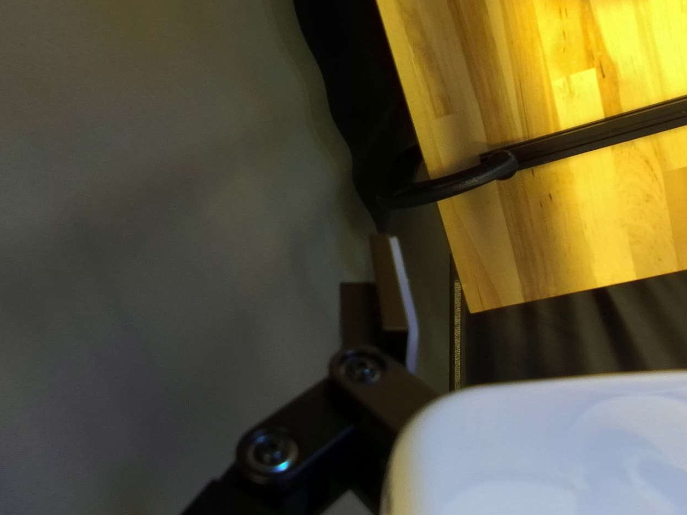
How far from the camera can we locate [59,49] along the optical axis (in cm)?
31.1

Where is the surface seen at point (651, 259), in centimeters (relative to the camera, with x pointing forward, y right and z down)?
(54.3, 27.8, 0.2)

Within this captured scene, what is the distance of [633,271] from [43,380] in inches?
19.59

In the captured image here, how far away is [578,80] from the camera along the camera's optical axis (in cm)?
49.5

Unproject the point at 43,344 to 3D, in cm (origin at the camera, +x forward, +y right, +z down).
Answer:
(26.4, -13.8, 4.0)

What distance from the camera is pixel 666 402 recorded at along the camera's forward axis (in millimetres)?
78

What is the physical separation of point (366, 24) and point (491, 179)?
0.17 m

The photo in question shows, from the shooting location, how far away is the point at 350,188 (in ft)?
1.92

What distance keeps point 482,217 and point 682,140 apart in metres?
0.17

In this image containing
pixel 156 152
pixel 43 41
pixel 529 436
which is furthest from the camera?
pixel 156 152

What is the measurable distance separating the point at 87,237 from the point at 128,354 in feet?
0.21

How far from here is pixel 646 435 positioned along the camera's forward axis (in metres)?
0.07

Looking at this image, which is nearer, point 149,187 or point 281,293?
point 149,187

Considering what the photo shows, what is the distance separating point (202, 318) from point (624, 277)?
0.40 meters

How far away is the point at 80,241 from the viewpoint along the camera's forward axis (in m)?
0.29

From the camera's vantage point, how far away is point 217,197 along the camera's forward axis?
1.324ft

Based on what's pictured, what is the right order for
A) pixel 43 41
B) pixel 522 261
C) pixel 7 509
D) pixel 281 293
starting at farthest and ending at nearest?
1. pixel 522 261
2. pixel 281 293
3. pixel 43 41
4. pixel 7 509

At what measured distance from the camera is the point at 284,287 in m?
0.45

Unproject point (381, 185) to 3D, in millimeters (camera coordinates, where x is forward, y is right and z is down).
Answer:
(588, 37, -72)

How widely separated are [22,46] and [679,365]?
1.844 ft

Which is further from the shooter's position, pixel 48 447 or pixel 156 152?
pixel 156 152

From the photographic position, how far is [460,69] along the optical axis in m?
0.51

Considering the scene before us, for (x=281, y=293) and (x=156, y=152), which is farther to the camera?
(x=281, y=293)
